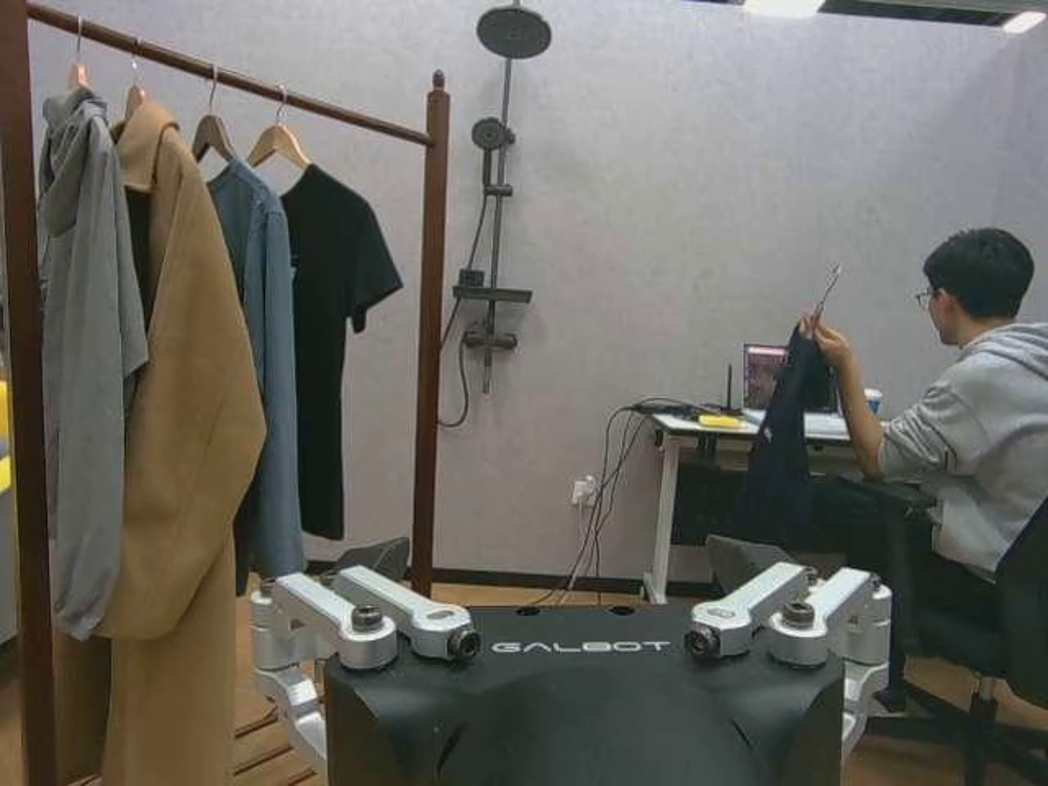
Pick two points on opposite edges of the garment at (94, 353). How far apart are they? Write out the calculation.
Actual span: about 67.6 cm
Edges: (86, 88), (103, 612)
Span in the image = sqrt((103 - 86)^2 + (612 - 88)^2) = 524 px
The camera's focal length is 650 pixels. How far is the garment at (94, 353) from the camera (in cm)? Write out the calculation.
Distance from the camera = focal length * actual span / span in the image = 650 * 67.6 / 524 = 83.9 cm
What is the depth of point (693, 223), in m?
2.300
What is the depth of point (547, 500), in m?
2.409
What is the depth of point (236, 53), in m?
2.200
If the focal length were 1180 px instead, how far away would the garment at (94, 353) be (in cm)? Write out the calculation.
Distance from the camera = focal length * actual span / span in the image = 1180 * 67.6 / 524 = 152.2 cm
